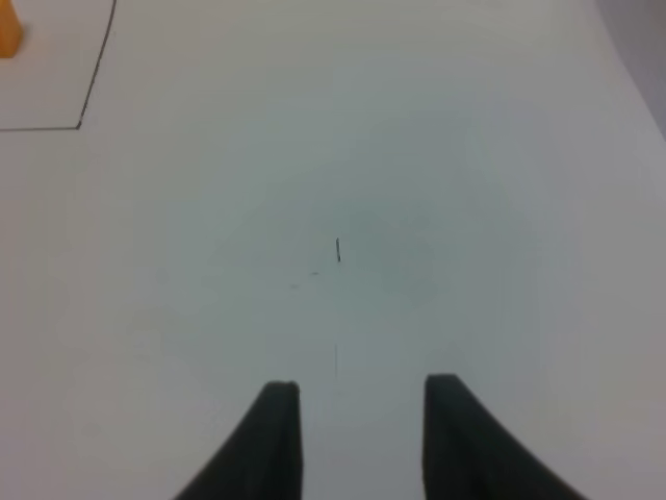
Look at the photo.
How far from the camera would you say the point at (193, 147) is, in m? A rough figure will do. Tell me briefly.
In this image, the depth of the point at (193, 147) is roughly 0.51 meters.
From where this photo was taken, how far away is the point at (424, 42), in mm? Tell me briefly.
The point at (424, 42) has a depth from the camera of 614 millimeters.
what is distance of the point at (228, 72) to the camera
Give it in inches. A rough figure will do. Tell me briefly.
The range from the camera to the point at (228, 72) is 22 inches.
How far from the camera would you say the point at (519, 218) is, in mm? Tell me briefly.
In this image, the depth of the point at (519, 218) is roughly 479 millimeters.
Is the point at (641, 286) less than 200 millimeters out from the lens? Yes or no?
No.
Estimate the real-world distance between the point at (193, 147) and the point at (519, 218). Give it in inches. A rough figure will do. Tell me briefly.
distance from the point at (193, 147) to the point at (519, 218) is roughly 10 inches
